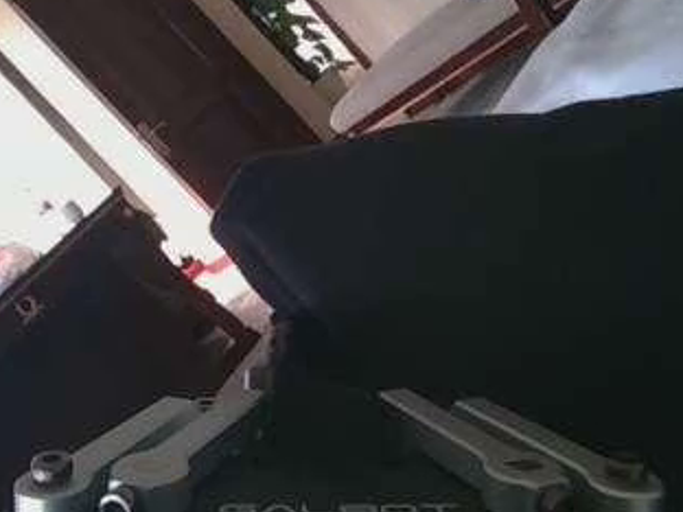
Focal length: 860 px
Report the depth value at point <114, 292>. 332.3 cm.
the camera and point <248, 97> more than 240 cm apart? yes
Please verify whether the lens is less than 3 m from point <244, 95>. no
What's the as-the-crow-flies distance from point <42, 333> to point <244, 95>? My estimate is 243.6 cm.
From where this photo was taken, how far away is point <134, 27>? About 484.7 cm from the camera.
